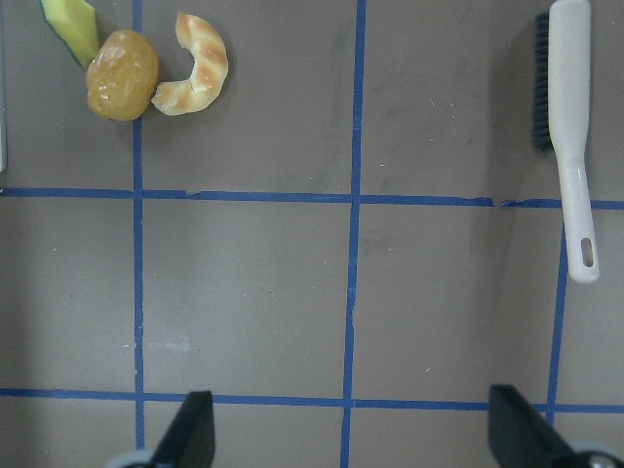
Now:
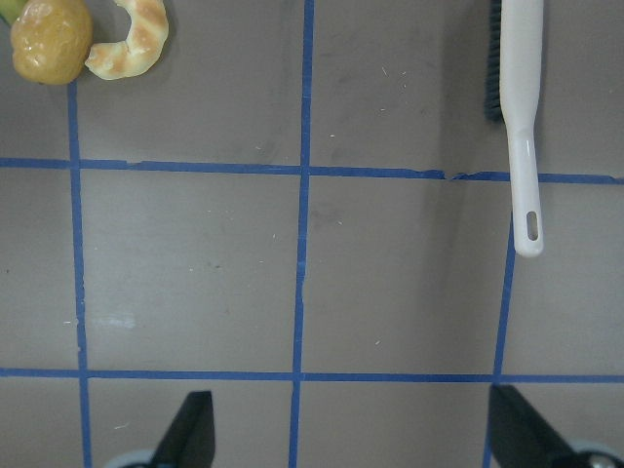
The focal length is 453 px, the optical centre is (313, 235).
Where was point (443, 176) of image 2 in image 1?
[491, 204]
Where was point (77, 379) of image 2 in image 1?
[133, 402]
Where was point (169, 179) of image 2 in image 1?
[225, 208]
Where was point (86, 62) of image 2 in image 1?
[152, 100]
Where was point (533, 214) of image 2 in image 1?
[588, 240]
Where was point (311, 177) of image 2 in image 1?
[361, 205]
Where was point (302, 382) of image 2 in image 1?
[353, 409]
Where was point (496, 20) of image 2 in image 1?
[543, 53]
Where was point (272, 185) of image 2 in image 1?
[324, 213]
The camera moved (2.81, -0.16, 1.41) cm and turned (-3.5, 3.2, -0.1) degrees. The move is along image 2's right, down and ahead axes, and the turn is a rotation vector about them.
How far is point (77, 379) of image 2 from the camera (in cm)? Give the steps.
Same point in image 1: (133, 402)
Lens distortion: small
Corrected for the turn = (133, 402) rotated by (3.5, -3.2, 0.1) degrees = (107, 374)
Parallax in x = 107 - 77 = 30 px
Pixels from centre = 107 - 313 = -206 px
Depth = (focal length · move right - pixels from centre · move ahead) / parallax = (453 · 2.81 - (-206) · 1.41) / 30 = (1272.93 - (-290.46)) / 30 = 1563.39 / 30 = 52.1 cm
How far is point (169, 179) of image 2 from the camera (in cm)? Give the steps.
Same point in image 1: (225, 208)
Lens distortion: small
Corrected for the turn = (225, 208) rotated by (3.5, -3.2, 0.1) degrees = (198, 179)
Parallax in x = 198 - 169 = 29 px
Pixels from centre = 198 - 313 = -115 px
Depth = (focal length · move right - pixels from centre · move ahead) / parallax = (453 · 2.81 - (-115) · 1.41) / 29 = (1272.93 - (-162.15)) / 29 = 1435.08 / 29 = 49.5 cm
